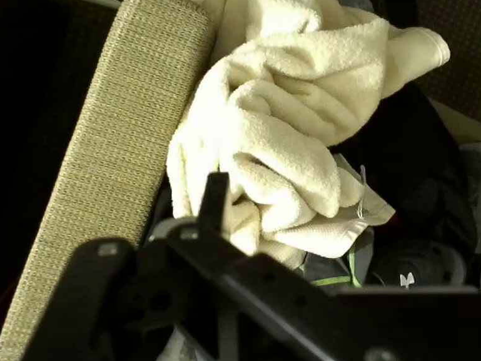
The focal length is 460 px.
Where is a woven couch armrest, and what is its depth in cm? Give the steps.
Pixel: (112, 118)
Opposite edges: (58, 171), (151, 205)
Apparent size = √((151 - 58)² + (205 - 171)²) = 99 px
True size ≈ 10.3 cm
Distance = focal length · true size / apparent size = 460 · 10.3 / 99 = 47.9 cm
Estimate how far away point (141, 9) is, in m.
0.478
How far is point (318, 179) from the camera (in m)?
0.508
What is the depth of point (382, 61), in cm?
58.8
